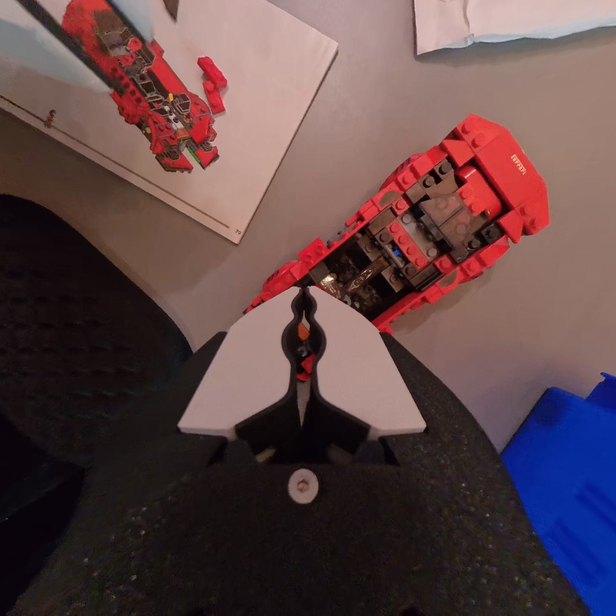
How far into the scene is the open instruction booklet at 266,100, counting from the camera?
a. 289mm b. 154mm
b
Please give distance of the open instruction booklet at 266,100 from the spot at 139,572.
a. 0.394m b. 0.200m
b
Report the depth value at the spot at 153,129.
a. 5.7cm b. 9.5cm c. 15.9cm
c
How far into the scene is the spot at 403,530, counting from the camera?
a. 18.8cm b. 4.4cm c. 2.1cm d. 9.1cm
b
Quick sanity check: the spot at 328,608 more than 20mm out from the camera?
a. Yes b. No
a
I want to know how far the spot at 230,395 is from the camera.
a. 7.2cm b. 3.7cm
a
